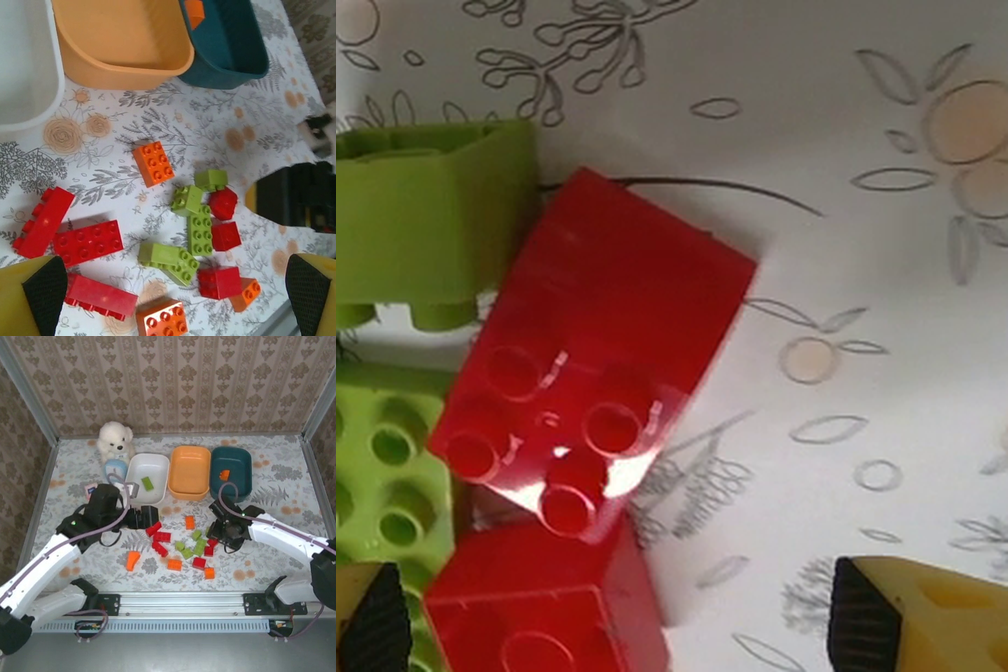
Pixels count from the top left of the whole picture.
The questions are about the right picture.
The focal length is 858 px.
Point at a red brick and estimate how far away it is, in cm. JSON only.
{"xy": [549, 637], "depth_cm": 13.4}
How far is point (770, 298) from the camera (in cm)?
13.2
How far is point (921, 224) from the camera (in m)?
0.123
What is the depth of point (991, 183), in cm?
11.9
